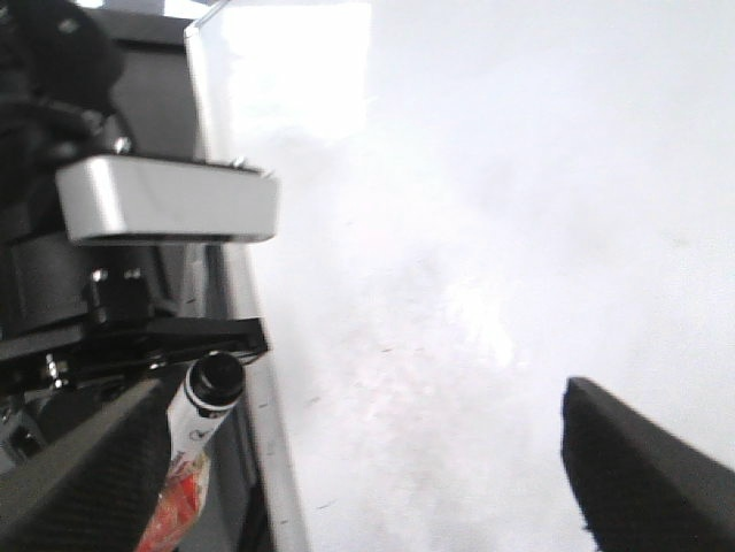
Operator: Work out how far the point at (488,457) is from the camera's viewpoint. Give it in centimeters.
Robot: 28.8 centimeters
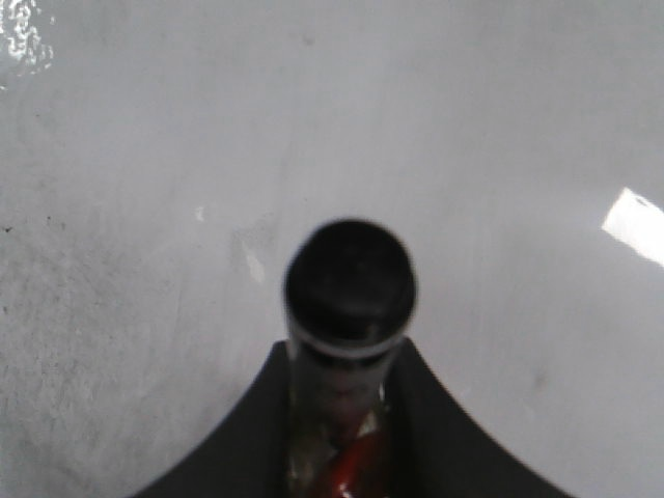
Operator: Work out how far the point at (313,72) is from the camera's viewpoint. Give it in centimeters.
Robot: 22.9 centimeters
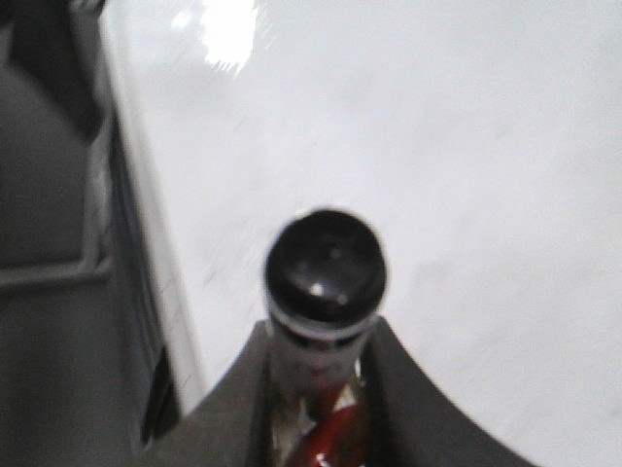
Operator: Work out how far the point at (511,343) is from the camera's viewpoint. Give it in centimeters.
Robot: 25.6 centimeters
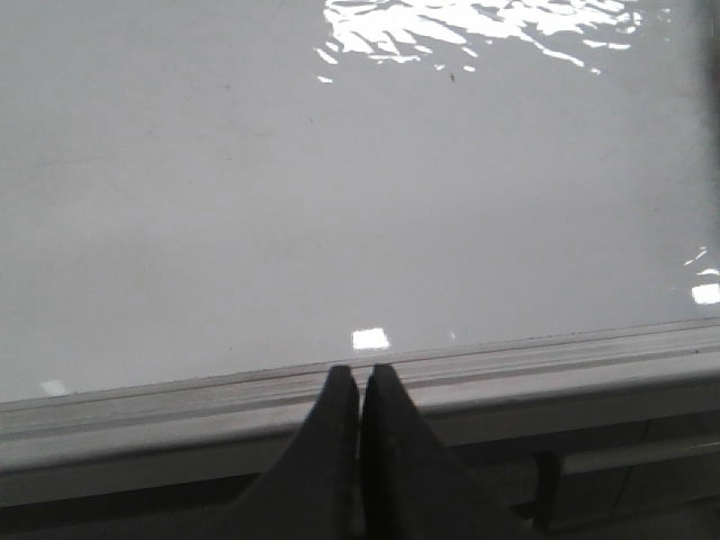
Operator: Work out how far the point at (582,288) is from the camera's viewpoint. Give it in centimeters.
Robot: 18.5 centimeters
